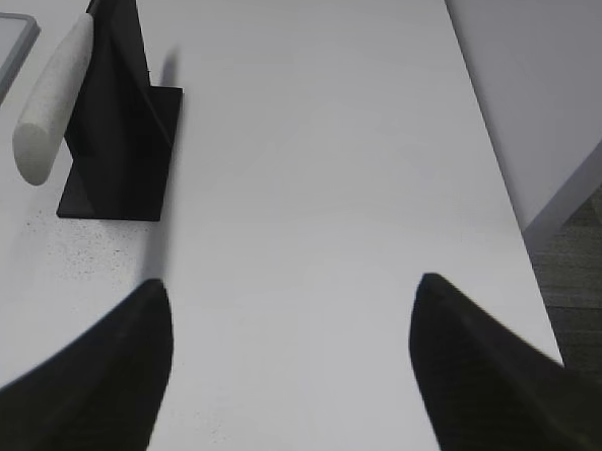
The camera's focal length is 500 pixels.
Q1. Assess if pixel 443,28 is at a larger distance from the camera than pixel 35,251. Reply YES or NO.
A1. YES

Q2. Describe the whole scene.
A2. A white surface fills most of the view, with a black stand with a flat base at the upper left and a long, pale, rounded object by it. Two dark, out-of-focus gripper fingers reach in from the bottom edge. Along the right side there is a grey panel and a bit of darker grey surface beyond the table.

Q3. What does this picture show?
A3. It shows a mostly bare white tabletop with a black stand and a pale, elongated object at the upper left, and two blurry dark gripper fingers at the bottom.

Q4. Is the gap between the camera and pixel 31,390 smaller than 4 inches? Reply YES or NO.
A4. YES

Q5. Depth to pixel 64,378, please.
A5. 3.1 inches

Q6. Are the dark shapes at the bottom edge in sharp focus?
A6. No, they are blurry.

Q7. how much deeper in the frame is the stand at pixel 121,141 than the point at pixel 56,90
A7. 4.6 inches

